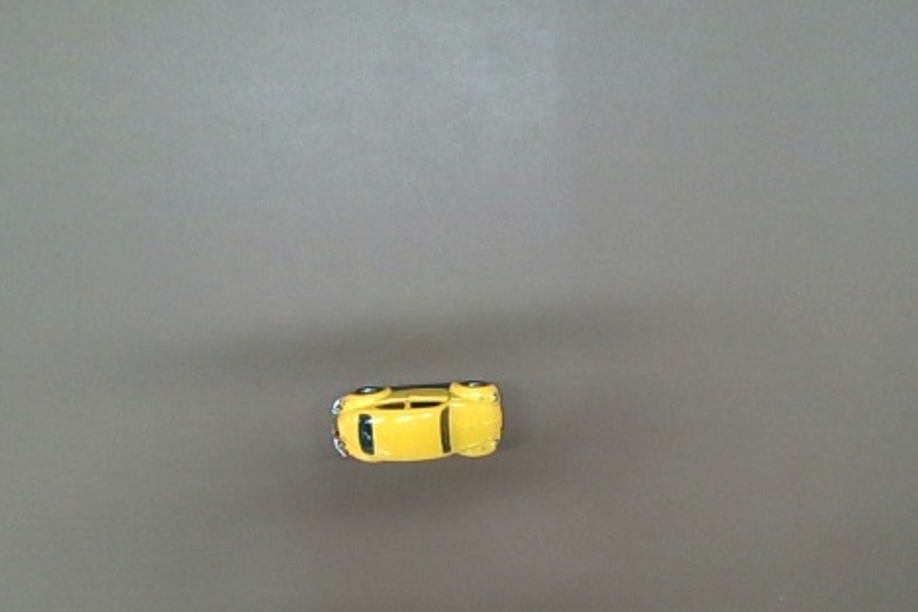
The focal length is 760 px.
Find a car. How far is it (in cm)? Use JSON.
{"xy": [418, 422], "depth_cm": 47.0}
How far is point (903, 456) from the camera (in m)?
0.52
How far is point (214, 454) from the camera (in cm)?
50.5
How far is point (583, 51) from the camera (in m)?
0.46
